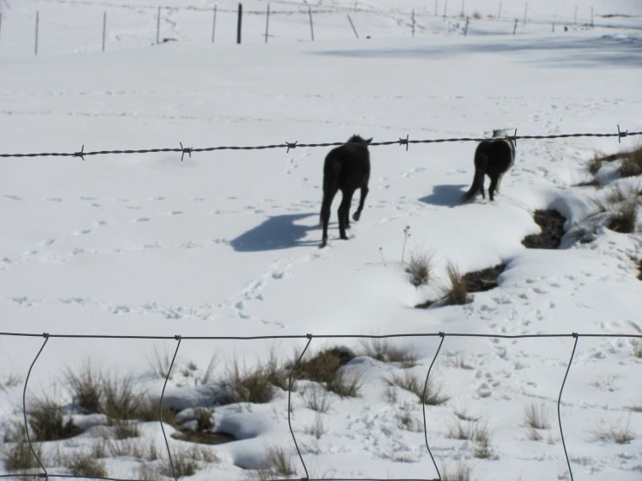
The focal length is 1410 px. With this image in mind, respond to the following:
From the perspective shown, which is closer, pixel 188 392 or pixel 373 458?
pixel 373 458

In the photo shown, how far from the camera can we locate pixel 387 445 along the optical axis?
8.65m

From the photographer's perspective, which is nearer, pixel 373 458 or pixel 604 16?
pixel 373 458

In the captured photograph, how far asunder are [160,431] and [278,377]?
5.79 feet

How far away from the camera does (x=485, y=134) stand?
2155 cm

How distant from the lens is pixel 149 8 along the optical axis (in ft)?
238

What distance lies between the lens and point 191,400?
10.2 m

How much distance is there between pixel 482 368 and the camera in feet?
36.9

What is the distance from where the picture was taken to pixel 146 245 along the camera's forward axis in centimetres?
1631

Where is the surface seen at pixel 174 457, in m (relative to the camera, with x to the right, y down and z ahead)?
(-0.84, 1.24, 8.05)

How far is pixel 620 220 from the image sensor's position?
1683cm

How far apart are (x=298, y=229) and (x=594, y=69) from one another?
20596 mm

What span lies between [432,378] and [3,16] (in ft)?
186

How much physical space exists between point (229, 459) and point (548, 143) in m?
16.2

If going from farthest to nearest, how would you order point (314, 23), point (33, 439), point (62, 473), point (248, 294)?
point (314, 23), point (248, 294), point (33, 439), point (62, 473)

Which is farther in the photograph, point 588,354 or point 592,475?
point 588,354

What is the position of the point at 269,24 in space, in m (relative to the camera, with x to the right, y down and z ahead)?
(-2.41, -10.14, 66.25)

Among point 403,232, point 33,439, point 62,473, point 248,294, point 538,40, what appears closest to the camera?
point 62,473

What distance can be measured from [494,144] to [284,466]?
10866mm

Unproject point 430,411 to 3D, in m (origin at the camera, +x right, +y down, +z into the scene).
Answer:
(0.76, 1.18, 9.76)

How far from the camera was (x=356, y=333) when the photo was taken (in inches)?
483

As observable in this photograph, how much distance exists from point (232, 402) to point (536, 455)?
2.72m

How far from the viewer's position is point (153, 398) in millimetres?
10250
